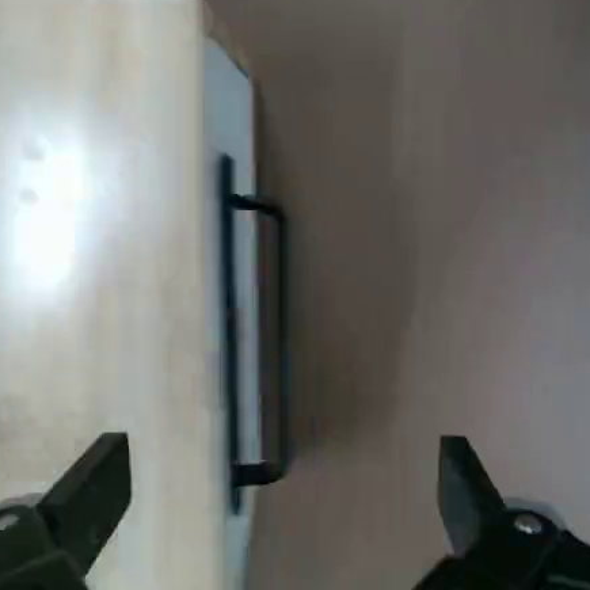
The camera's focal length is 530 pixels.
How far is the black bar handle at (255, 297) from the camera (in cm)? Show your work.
Physical size ≈ 17.0 cm
Edges: (254, 196), (258, 484)
Size in the image = √((258 - 254)² + (484 - 196)²) = 288 px
Depth = focal length × physical size / size in the image = 530 × 17.0 / 288 = 31.3 cm
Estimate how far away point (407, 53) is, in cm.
39.6
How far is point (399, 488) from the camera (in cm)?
46.1
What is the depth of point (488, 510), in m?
0.105
